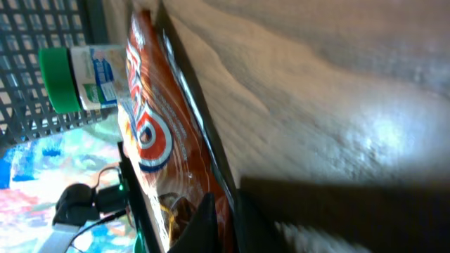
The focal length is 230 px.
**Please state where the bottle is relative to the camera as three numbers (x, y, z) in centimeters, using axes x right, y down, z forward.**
(-13.2, -5.2, 21.3)

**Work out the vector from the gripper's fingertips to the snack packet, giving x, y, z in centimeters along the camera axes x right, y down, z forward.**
(-2.6, -2.6, 0.9)

